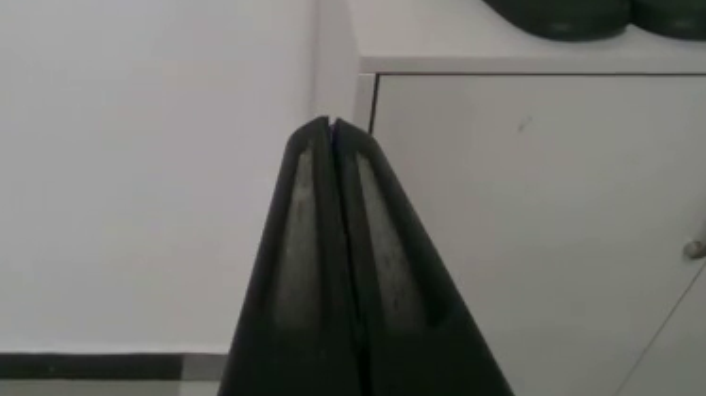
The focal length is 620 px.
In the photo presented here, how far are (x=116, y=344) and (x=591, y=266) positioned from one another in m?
0.692

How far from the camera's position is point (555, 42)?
0.321m

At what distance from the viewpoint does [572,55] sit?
31.5 centimetres

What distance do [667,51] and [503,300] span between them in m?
0.195

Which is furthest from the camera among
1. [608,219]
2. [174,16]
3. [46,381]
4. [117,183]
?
[46,381]

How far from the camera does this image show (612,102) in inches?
13.25

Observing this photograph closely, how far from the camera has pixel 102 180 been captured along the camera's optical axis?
66.6 cm

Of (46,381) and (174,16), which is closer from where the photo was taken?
(174,16)

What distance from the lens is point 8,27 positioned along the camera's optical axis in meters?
0.533

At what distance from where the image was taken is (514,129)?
0.338m

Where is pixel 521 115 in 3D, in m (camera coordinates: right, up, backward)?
(0.087, 0.044, -0.332)

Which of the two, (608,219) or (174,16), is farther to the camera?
(174,16)

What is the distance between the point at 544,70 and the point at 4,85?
51.6 centimetres

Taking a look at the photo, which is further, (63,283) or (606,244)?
(63,283)

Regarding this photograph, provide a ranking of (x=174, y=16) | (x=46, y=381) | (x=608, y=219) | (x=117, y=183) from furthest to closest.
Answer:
1. (x=46, y=381)
2. (x=117, y=183)
3. (x=174, y=16)
4. (x=608, y=219)

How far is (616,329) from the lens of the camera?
1.598ft

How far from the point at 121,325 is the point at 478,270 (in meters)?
0.607

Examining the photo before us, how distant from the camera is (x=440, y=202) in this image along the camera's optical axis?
0.367m

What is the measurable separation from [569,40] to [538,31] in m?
0.016

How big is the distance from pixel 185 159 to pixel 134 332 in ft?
1.103

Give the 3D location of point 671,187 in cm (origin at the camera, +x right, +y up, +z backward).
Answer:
(18.8, 0.7, -38.8)

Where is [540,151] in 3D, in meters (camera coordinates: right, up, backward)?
(0.102, 0.026, -0.352)

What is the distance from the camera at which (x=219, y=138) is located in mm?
647
